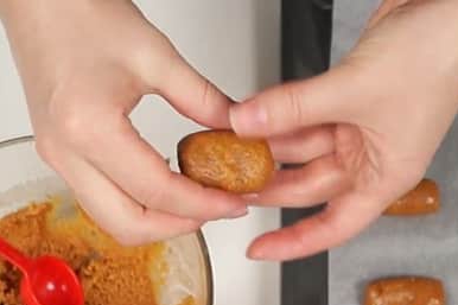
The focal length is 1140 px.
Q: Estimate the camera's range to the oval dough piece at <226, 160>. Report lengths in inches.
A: 21.5 inches
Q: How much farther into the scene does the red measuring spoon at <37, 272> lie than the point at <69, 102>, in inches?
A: 3.7 inches
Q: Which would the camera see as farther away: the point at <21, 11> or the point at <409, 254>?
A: the point at <409, 254>
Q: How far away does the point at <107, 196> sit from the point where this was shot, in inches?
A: 21.0 inches
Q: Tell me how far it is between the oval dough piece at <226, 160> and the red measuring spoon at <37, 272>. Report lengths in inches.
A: 5.0 inches
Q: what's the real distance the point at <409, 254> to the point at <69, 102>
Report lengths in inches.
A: 9.6 inches
